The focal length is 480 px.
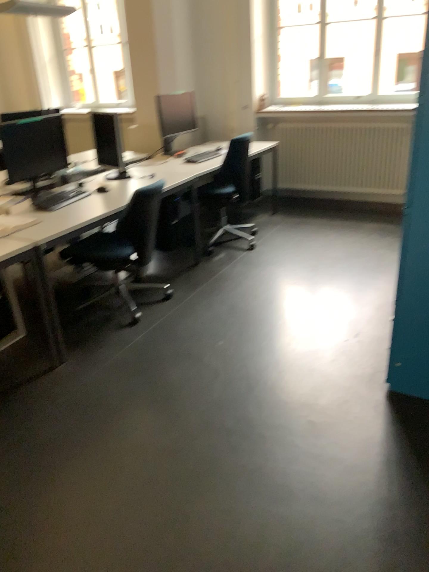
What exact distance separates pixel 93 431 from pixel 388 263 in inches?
98.4

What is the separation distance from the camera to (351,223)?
4473 millimetres

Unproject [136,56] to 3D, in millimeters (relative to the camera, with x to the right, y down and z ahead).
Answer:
(-742, -2151, 4582)

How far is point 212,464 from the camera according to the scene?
1.91 meters

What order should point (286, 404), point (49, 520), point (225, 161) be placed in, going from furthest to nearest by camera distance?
point (225, 161)
point (286, 404)
point (49, 520)

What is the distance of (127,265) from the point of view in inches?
122

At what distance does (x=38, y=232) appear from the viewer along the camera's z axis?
2443 millimetres

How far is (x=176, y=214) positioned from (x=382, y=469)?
99.6 inches

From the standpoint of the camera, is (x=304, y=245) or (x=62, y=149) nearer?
(x=62, y=149)

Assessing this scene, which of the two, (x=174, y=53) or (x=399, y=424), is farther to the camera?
(x=174, y=53)

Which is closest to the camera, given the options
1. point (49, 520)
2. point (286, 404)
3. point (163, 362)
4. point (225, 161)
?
point (49, 520)

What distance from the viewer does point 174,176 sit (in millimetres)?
3359

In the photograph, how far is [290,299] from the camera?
126 inches

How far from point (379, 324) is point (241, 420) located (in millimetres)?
1174

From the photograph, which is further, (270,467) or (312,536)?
(270,467)

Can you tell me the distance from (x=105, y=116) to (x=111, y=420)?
7.42ft

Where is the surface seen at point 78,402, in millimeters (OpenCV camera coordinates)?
(-657, 595, 2316)

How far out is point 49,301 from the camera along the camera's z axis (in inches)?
102

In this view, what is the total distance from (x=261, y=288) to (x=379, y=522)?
6.30 feet

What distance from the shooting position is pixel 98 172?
342 centimetres

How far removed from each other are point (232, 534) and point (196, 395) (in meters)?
0.76

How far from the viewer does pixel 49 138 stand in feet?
10.00

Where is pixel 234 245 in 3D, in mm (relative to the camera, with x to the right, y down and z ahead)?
(182, -294, 4125)
